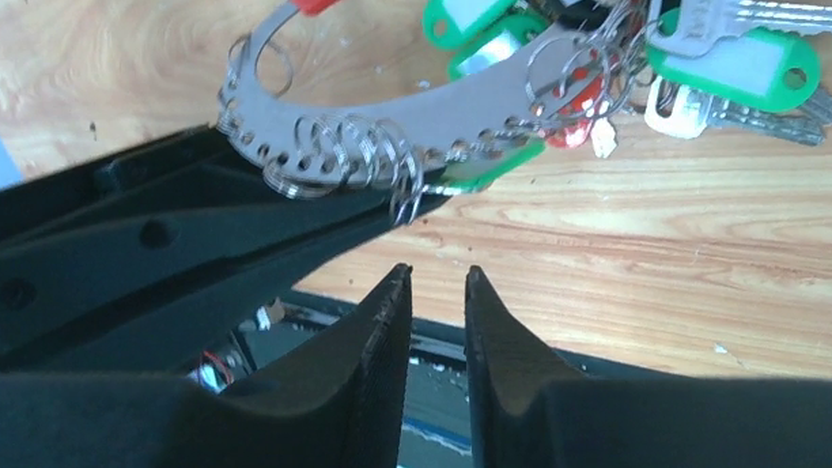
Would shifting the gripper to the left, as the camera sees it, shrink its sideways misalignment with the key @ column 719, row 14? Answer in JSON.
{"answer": "no"}
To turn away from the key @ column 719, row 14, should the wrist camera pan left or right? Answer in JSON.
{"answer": "left"}
